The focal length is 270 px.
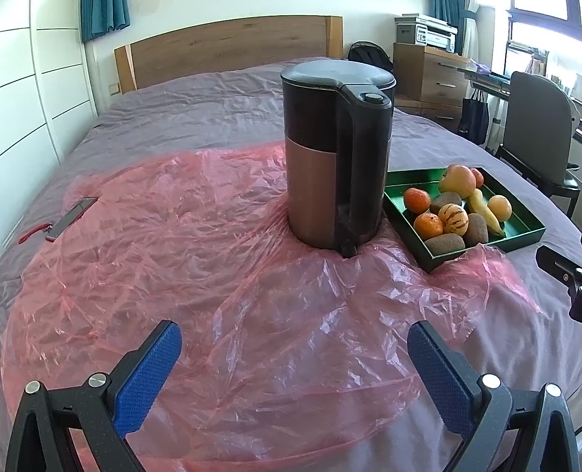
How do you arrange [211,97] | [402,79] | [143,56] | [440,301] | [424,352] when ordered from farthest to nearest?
[402,79], [143,56], [211,97], [440,301], [424,352]

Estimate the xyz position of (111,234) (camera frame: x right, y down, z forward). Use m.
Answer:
(-0.315, -0.005, 0.394)

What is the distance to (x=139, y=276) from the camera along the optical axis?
321 mm

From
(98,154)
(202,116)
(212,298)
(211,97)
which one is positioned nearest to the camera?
(212,298)

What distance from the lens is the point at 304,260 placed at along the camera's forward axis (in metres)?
0.331

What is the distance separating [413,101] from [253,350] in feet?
6.270

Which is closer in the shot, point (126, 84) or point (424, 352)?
point (424, 352)

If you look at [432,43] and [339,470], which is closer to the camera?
[339,470]

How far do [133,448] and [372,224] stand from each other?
33.0cm

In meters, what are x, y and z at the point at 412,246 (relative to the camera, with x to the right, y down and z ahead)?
(0.168, 0.013, 0.344)

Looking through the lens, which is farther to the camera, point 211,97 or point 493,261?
point 211,97

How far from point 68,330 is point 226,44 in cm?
180.7

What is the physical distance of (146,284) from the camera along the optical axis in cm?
31.1

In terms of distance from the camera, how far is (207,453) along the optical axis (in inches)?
6.40

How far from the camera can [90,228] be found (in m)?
0.409

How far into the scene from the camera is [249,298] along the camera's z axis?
0.960 ft

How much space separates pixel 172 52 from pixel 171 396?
6.247ft

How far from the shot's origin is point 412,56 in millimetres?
1457

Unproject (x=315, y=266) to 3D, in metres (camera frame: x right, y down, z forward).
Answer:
(0.029, 0.037, 0.321)

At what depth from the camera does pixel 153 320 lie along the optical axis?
0.888 ft

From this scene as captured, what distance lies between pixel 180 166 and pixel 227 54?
4.629 feet

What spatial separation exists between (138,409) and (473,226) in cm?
43.5

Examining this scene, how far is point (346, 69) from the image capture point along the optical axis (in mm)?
252
